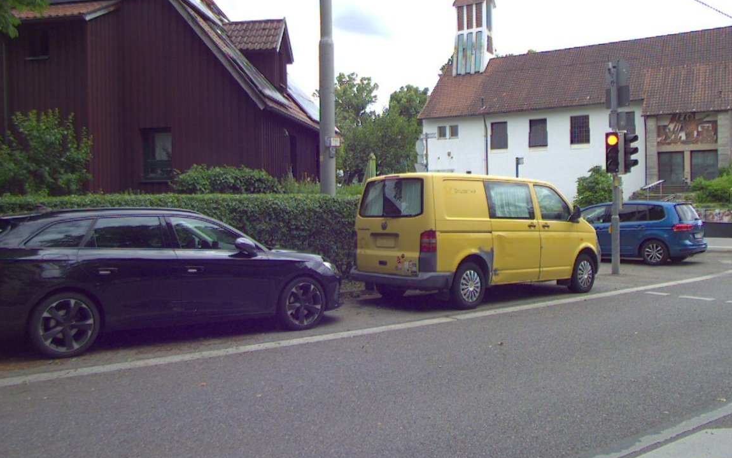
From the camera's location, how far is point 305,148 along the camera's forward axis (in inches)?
814

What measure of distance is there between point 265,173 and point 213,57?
10.5 feet

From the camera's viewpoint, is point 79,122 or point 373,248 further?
point 79,122

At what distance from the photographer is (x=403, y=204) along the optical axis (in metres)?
9.25

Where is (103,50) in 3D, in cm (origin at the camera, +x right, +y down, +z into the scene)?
(-678, -443, 1570)

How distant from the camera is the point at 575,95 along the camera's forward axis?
49.2 metres

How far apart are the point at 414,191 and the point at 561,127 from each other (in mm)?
44641

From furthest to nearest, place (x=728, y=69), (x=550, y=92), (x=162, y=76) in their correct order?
1. (x=550, y=92)
2. (x=728, y=69)
3. (x=162, y=76)

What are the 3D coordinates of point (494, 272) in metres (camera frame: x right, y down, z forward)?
(1.94, 0.62, 9.70)

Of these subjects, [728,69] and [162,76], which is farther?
[728,69]

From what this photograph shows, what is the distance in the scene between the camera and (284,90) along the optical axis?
20.8 m

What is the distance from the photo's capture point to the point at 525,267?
33.4ft

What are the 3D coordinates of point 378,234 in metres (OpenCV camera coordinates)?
(0.18, 0.07, 9.46)

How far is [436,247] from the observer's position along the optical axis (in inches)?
351

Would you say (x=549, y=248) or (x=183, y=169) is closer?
(x=549, y=248)

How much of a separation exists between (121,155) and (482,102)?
41367mm

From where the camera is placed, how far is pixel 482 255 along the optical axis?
9547 millimetres

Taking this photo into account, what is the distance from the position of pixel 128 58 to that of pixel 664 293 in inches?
534

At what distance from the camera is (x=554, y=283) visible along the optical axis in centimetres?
1175

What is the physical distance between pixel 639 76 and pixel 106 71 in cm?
4334

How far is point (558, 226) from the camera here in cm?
1081

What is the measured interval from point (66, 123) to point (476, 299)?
10317 mm

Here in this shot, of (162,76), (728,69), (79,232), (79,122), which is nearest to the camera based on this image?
(79,232)
